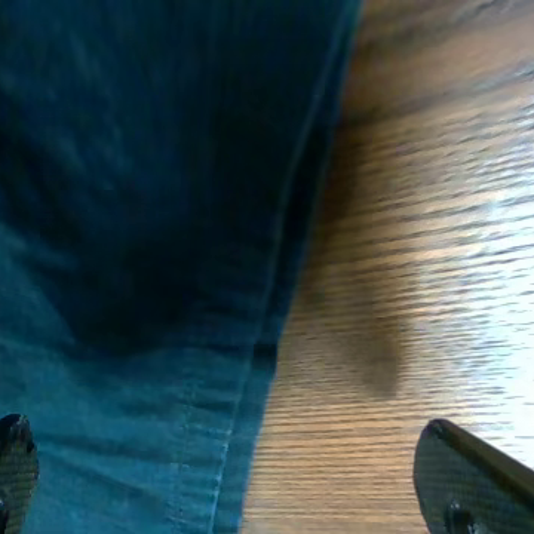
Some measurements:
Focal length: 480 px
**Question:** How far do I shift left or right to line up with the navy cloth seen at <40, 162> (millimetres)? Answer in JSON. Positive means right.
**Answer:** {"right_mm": -38}

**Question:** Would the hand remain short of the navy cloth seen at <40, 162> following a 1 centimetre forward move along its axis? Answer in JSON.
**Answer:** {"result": true}

